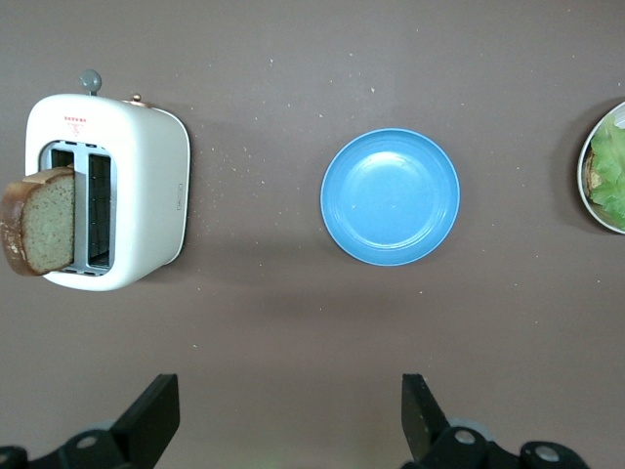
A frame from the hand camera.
In the photo, is the toaster right or left of the lettuce? Answer in JSON. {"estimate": "left"}
The slice is fixed in place. Closer to the camera or farther from it: which way does the blue plate near (392,188) have to go to reach it? Answer in JSON. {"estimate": "closer"}
To end up at the toaster, should the blue plate near (392,188) be nudged left or right? Answer in JSON. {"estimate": "left"}
Which way along the image's horizontal axis does the slice need to go to meet the lettuce? Reply with left or right. Answer in JSON. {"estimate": "right"}
Compared with 4.2 in, is the blue plate near (392,188) wider? Answer in JSON. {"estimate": true}
